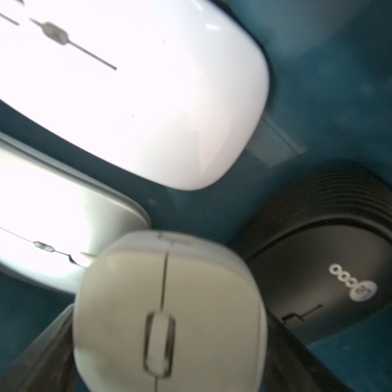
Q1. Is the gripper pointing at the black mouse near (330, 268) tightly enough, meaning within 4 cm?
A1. no

